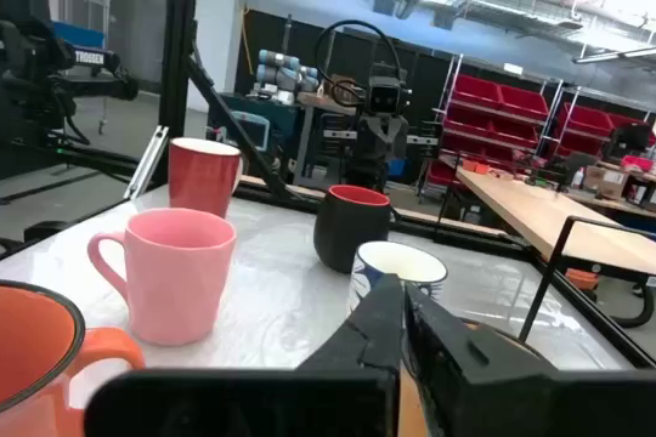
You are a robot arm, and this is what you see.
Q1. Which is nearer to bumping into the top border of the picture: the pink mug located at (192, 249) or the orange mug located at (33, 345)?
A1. The pink mug

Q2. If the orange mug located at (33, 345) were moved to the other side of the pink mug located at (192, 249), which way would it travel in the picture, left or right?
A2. Right

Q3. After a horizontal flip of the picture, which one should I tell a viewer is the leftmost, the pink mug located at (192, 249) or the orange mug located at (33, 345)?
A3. The pink mug

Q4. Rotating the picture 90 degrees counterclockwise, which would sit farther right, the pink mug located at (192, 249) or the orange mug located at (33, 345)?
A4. The orange mug

